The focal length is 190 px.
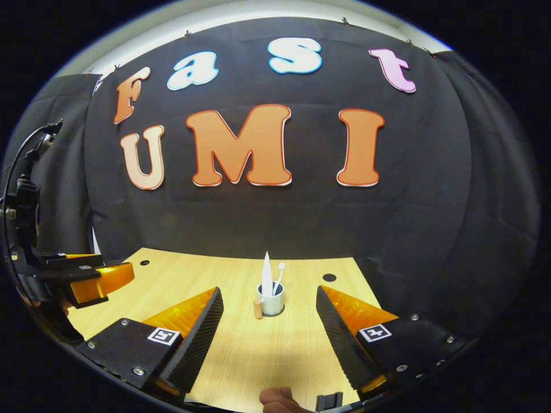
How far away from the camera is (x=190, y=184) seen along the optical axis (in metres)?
0.68

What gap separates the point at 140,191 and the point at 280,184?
660mm

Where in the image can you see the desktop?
[241, 355]

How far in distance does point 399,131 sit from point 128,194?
49.98 inches

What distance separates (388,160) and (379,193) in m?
0.15

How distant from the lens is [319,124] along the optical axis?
0.57m

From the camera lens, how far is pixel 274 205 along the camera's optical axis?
2.314 feet

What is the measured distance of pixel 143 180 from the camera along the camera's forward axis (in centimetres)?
68.0

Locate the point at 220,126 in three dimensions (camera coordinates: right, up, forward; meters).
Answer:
(-0.196, 0.331, 0.587)

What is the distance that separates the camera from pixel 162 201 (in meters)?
0.72

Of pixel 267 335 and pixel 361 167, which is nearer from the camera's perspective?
pixel 267 335

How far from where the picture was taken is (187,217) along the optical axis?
0.74 meters

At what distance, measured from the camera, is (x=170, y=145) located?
617 mm

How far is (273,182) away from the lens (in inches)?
26.31

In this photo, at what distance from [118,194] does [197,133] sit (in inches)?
22.17

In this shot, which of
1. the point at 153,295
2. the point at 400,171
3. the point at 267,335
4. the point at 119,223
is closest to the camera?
the point at 267,335

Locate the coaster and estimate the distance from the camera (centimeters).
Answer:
[276,308], 47.6 centimeters

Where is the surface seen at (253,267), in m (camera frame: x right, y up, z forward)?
(-0.094, -0.300, 0.754)

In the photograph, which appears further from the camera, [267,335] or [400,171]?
[400,171]
